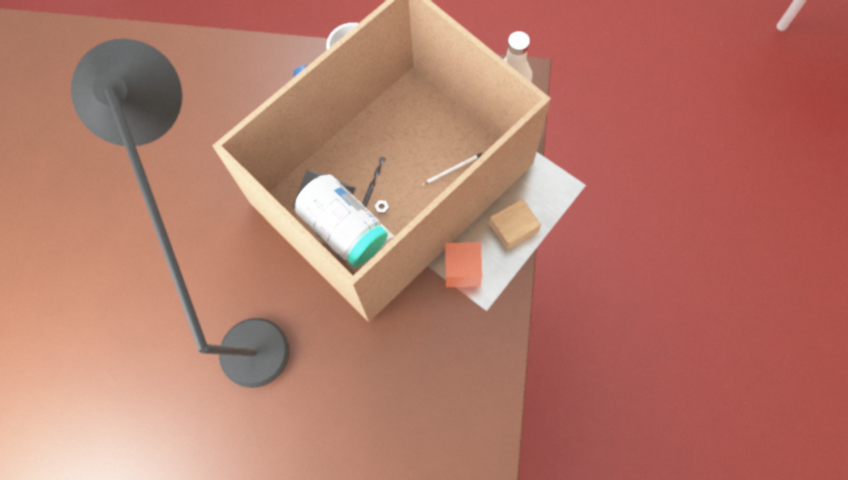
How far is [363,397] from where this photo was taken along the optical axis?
1.147m

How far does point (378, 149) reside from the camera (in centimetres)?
129.0

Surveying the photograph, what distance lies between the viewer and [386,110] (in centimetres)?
131.6

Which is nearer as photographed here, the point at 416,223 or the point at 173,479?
the point at 416,223

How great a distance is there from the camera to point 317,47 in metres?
1.369

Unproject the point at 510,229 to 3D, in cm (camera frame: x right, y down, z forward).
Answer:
(14.3, -1.7, 119.9)

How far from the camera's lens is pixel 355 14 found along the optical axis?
2.222 m

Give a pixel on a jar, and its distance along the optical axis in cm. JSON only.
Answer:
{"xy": [341, 220], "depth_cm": 100.7}

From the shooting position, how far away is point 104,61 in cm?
90.5

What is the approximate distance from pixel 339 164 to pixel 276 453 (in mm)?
497

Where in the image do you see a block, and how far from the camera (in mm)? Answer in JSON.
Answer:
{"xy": [515, 224], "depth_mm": 1201}

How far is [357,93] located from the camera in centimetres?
125.7

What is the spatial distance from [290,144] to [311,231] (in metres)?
0.151

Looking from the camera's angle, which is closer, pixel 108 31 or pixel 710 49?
pixel 108 31

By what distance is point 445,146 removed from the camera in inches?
50.72

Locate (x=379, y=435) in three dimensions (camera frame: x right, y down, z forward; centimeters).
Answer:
(-6.9, 30.4, 112.7)

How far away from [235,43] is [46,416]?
28.81 inches

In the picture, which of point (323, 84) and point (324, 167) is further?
point (324, 167)

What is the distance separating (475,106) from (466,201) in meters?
0.230
